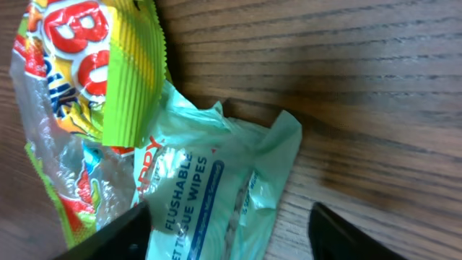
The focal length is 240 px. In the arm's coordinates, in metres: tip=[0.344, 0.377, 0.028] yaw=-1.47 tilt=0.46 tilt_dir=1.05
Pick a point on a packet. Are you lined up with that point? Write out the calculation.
Packet: pixel (214, 161)
Spot straight below the gripper: (229, 213)
Gap right in the picture ~ -0.008 m
Gap up in the picture ~ 0.021 m
Picture right, in the arm's axes = (cos(yaw), sin(yaw)) = (cos(-1.47), sin(-1.47)) = (0.101, -0.995)
Picture up, in the arm's axes = (-sin(yaw), cos(yaw)) = (0.995, 0.101)
Move = gap right * picture right + gap up * picture up = -0.008 * (0.101, -0.995) + 0.021 * (0.995, 0.101) = (0.020, 0.010) m
Target = tip + move = (0.344, 0.377) + (0.020, 0.010) = (0.364, 0.387) m
Distance to move = sqrt(0.020**2 + 0.010**2) = 0.022 m
Lined up (within 0.02 m)? 0.022 >= 0.02, so no
